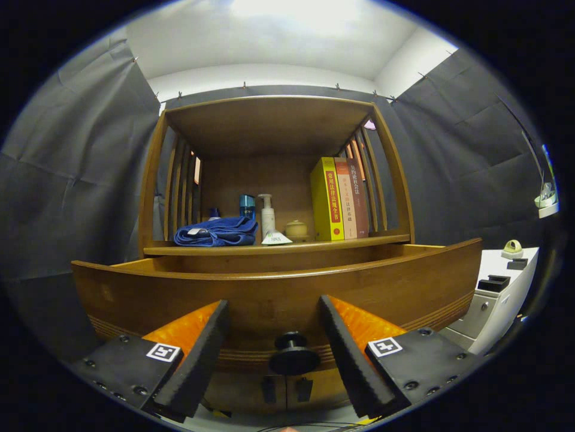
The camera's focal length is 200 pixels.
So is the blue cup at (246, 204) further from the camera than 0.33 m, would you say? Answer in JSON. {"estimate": true}
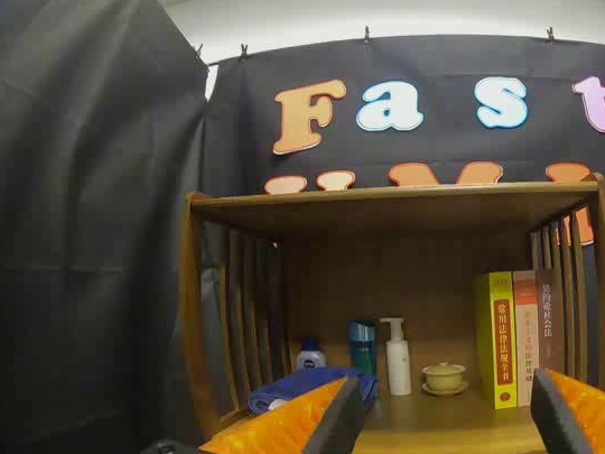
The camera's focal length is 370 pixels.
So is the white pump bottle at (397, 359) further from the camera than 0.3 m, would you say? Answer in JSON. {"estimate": true}
